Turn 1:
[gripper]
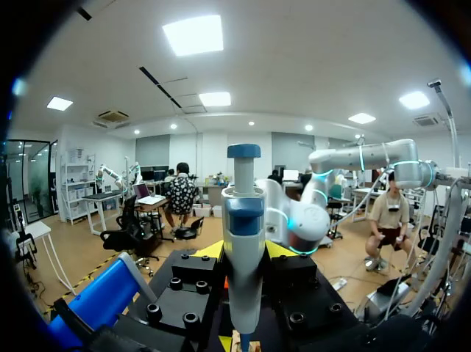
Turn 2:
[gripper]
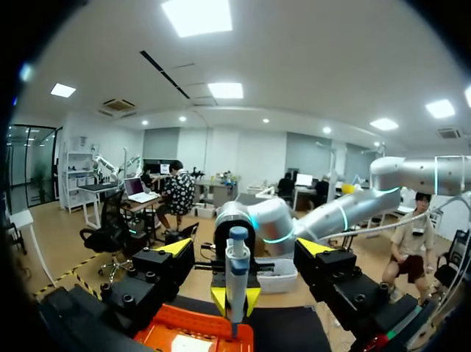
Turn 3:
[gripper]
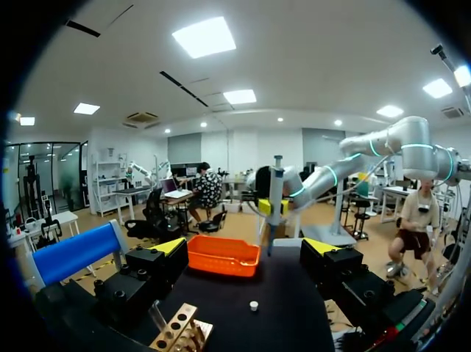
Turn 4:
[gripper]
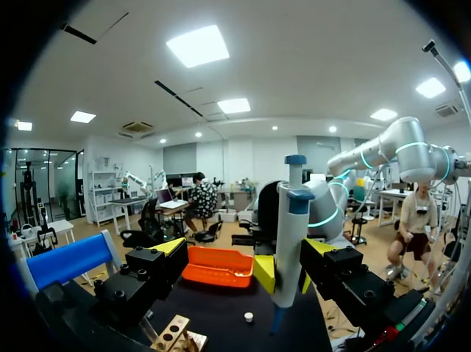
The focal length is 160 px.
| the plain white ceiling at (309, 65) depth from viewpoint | 1.5 m |
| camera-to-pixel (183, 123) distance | 3.7 m |
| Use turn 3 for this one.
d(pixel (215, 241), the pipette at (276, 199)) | 0.5 m |
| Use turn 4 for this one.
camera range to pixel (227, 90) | 2.3 m |
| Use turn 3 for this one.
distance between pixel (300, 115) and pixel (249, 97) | 1.6 m |
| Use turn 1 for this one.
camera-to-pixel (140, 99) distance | 2.3 m |
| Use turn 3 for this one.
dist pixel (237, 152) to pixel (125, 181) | 3.9 m |
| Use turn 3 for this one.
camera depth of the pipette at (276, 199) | 0.3 m |
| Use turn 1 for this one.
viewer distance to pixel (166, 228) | 2.8 m |
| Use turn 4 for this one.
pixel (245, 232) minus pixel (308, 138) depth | -2.0 m |
